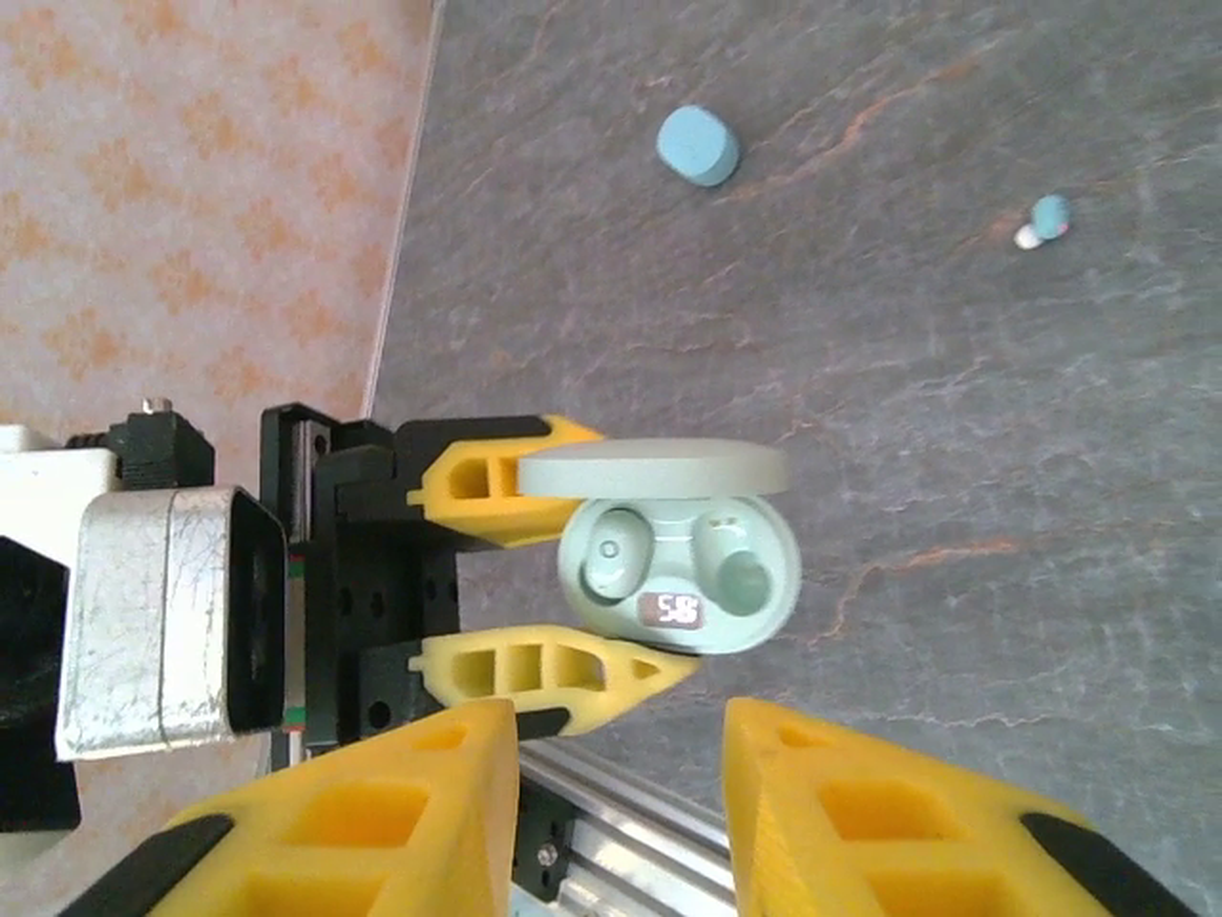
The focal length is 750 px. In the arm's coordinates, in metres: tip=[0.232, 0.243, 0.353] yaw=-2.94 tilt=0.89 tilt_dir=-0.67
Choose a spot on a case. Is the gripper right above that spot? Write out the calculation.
Case: at (678, 574)
Going straight down, the gripper lands at: (1066, 626)
Error right in the picture ≈ -0.041 m
Error up in the picture ≈ 0.021 m
Picture right, in the arm's axes = (cos(yaw), sin(yaw)) = (cos(-2.94), sin(-2.94)) = (-0.980, -0.200)
Picture up, in the arm's axes = (-sin(yaw), cos(yaw)) = (0.200, -0.980)
Move = error right * picture right + error up * picture up = -0.041 * (-0.980, -0.200) + 0.021 * (0.200, -0.980) = (0.044, -0.012) m
Target = tip + move = (0.232, 0.243) + (0.044, -0.012) = (0.276, 0.231) m
Length of the move = sqrt(0.044^2 + (-0.012)^2) = 0.046 m
Lined up (within 0.02 m)? 0.046 >= 0.02, so no
